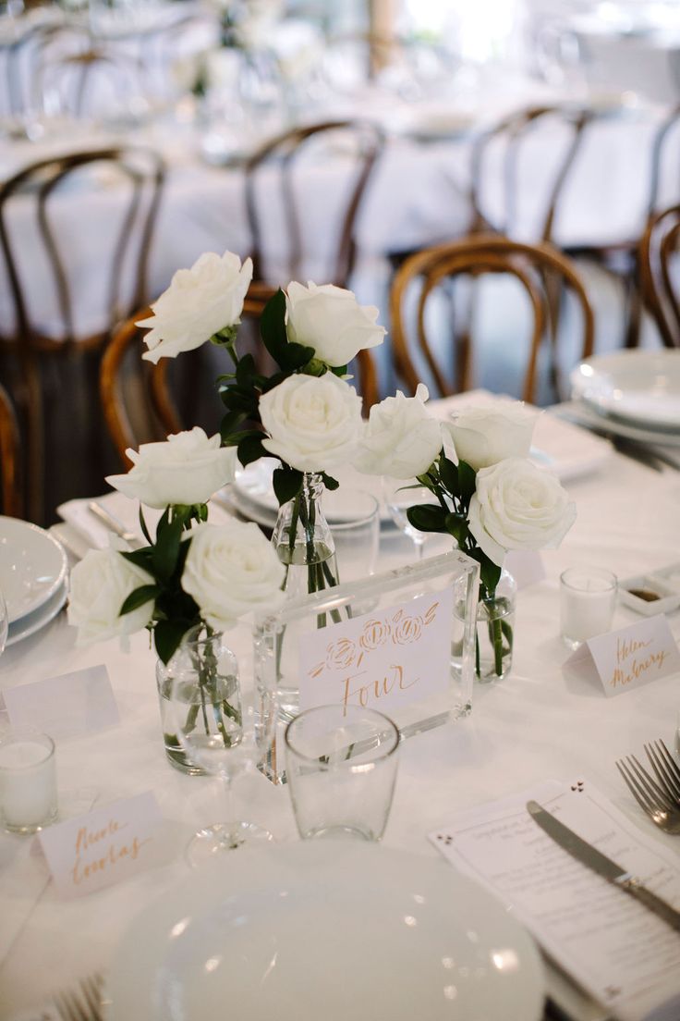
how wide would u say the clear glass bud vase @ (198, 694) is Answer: Measured across, the clear glass bud vase @ (198, 694) comes to 0.07m.
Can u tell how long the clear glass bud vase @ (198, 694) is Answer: At full length, the clear glass bud vase @ (198, 694) measures close to 0.11m.
